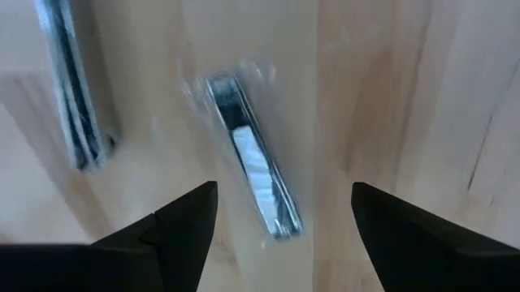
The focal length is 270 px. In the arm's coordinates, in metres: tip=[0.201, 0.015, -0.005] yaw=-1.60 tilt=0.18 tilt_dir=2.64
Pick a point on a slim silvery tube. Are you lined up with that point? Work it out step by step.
Slim silvery tube: at (253, 180)
Where the gripper would land: (286, 182)
Gap right in the picture ≈ -0.014 m
Gap up in the picture ≈ 0.002 m
Picture right, in the arm's axes = (cos(yaw), sin(yaw)) = (cos(-1.60), sin(-1.60)) = (-0.029, -1.000)
Picture up, in the arm's axes = (-sin(yaw), cos(yaw)) = (1.000, -0.029)
Move = gap right × picture right + gap up × picture up = -0.014 × (-0.029, -1.000) + 0.002 × (1.000, -0.029) = (0.002, 0.014) m
New position = tip + move = (0.201, 0.015) + (0.002, 0.014) = (0.203, 0.029) m
Length of the move = √(0.002² + 0.014²) = 0.014 m
Lined up (within 0.02 m)? 0.014 < 0.02, so yes
